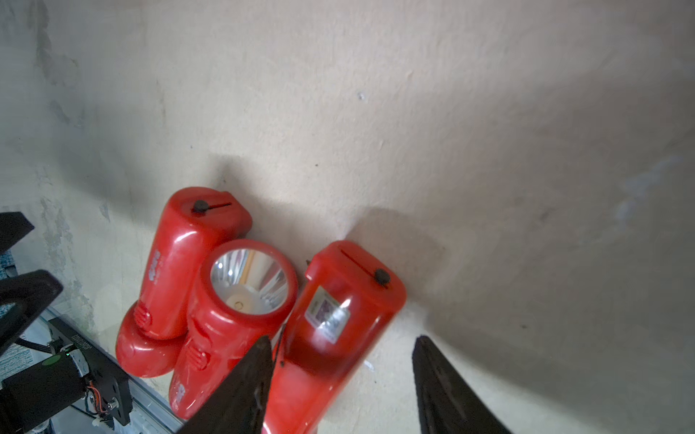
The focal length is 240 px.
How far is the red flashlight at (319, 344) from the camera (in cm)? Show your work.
Actual size: about 3.1 cm
Edge pixels: (287, 322), (355, 369)
Size in the image = sqrt((355 - 287)^2 + (369 - 322)^2) = 83 px
Depth = focal length * actual size / size in the image = 240 * 3.1 / 83 = 9.0 cm
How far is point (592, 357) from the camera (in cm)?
8.3
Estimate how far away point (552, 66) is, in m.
0.072
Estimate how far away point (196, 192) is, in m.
0.127
